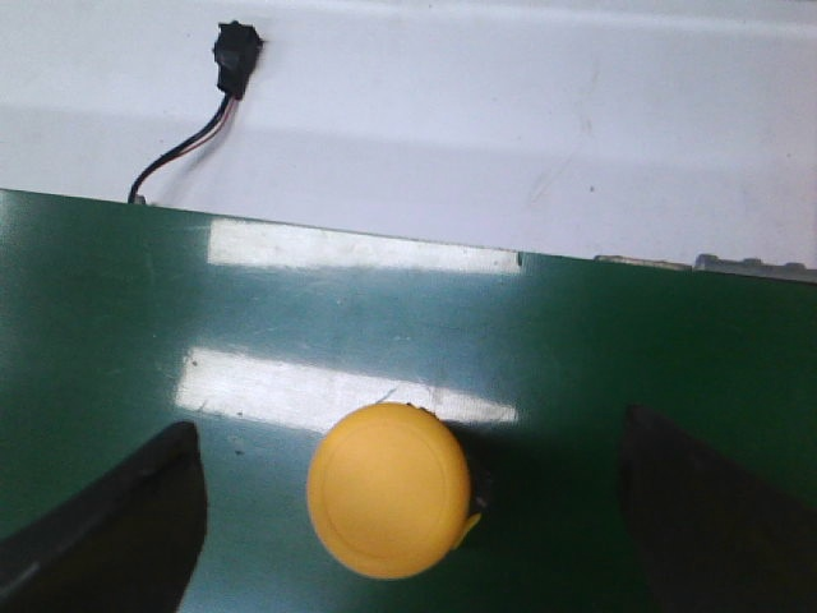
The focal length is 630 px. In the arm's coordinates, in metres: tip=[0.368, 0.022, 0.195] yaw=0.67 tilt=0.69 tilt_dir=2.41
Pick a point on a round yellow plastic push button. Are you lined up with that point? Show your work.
Round yellow plastic push button: at (389, 488)
Going straight down, the gripper lands at: (433, 469)
Offset right in the image ≈ -0.010 m
Offset up in the image ≈ -0.003 m
Image right, in the arm's axes = (cos(yaw), sin(yaw)) = (cos(0.67), sin(0.67)) = (0.784, 0.621)
Image up, in the arm's axes = (-sin(yaw), cos(yaw)) = (-0.621, 0.784)
Move = offset right · image right + offset up · image up = -0.010 · (0.784, 0.621) + (-0.003) · (-0.621, 0.784) = (-0.006, -0.009) m
New position = tip + move = (0.368, 0.022) + (-0.006, -0.009) = (0.362, 0.013) m
Length of the move = √((-0.006)² + (-0.009)²) = 0.011 m
Lined up (within 0.02 m)? 0.011 < 0.02, so yes
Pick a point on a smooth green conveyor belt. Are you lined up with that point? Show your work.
Smooth green conveyor belt: at (155, 308)
Going straight down, the gripper lands at: (433, 469)
Offset right in the image ≈ -0.116 m
Offset up in the image ≈ 0.066 m
Image right, in the arm's axes = (cos(yaw), sin(yaw)) = (cos(0.67), sin(0.67)) = (0.784, 0.621)
Image up, in the arm's axes = (-sin(yaw), cos(yaw)) = (-0.621, 0.784)
Move = offset right · image right + offset up · image up = -0.116 · (0.784, 0.621) + 0.066 · (-0.621, 0.784) = (-0.132, -0.020) m
New position = tip + move = (0.368, 0.022) + (-0.132, -0.020) = (0.236, 0.002) m
Length of the move = √((-0.132)² + (-0.020)²) = 0.134 m
Lined up (within 0.02 m)? 0.134 ≥ 0.02, so no
